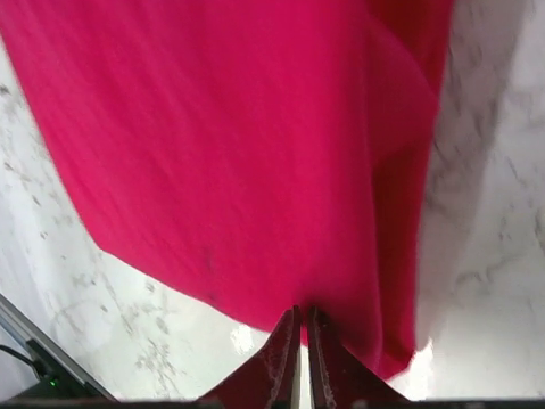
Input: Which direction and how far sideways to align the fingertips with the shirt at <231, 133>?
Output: Roughly 21 millimeters to the left.
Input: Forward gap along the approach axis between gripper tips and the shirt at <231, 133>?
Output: Looks like 35 millimeters.
